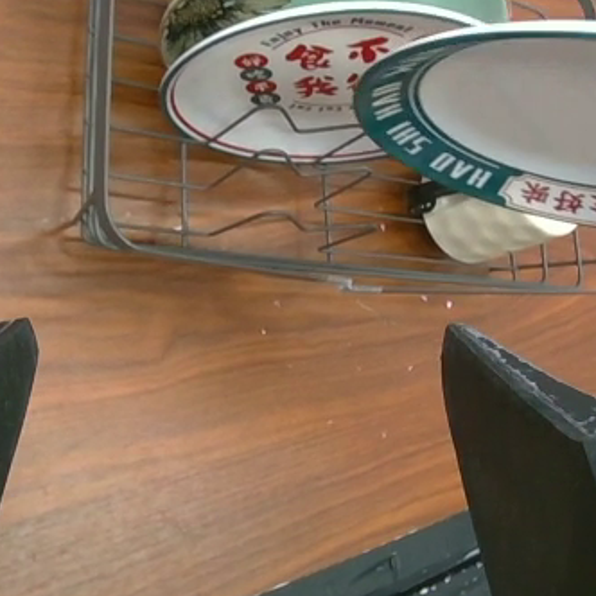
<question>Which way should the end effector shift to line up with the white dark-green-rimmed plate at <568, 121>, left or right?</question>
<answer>right</answer>
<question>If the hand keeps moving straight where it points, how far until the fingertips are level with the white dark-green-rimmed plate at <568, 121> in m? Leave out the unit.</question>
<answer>0.156</answer>
